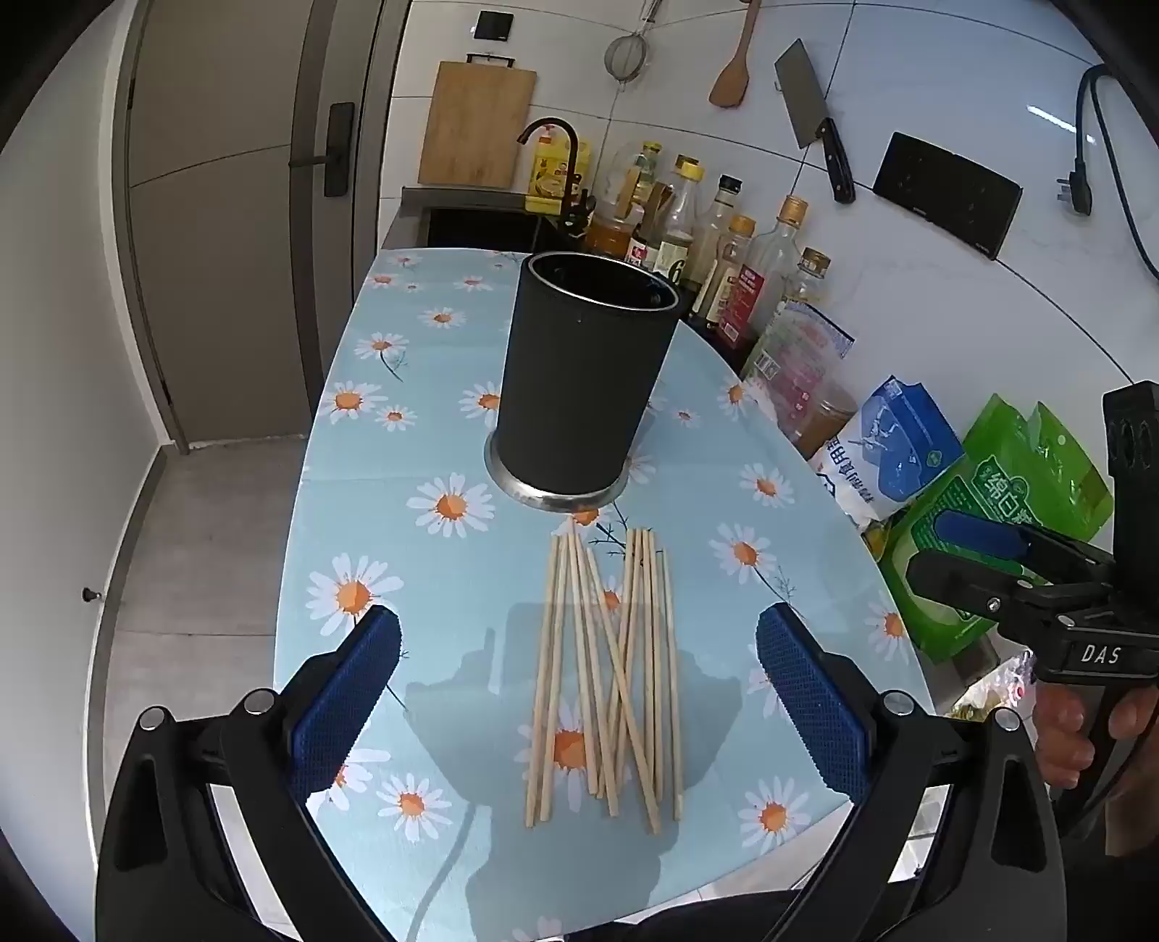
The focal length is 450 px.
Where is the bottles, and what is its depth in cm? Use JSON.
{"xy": [726, 249], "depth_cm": 53.1}
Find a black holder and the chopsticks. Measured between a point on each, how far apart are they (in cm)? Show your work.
Black holder: at (587, 377), depth ≈ 26.0 cm
Chopsticks: at (595, 675), depth ≈ 24.5 cm
Difference across the image ≈ 17.5 cm
Depth difference = 26.0 - 24.5 = 1.5 cm
Distance = sqrt(difference across the image^2 + depth difference^2) = sqrt(17.5^2 + 1.5^2) = 17.6 cm
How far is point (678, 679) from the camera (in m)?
0.256
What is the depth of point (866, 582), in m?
0.329
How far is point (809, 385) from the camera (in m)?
0.396
